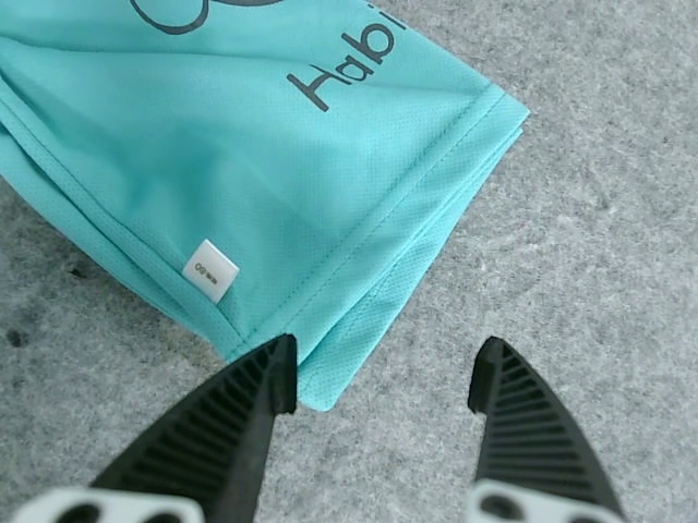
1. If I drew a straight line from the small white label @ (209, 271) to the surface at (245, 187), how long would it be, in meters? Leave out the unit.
0.031
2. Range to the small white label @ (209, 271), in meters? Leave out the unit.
0.166
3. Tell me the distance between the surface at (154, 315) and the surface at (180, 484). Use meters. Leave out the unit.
0.102
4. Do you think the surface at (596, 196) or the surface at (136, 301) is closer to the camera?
surface at (136, 301)
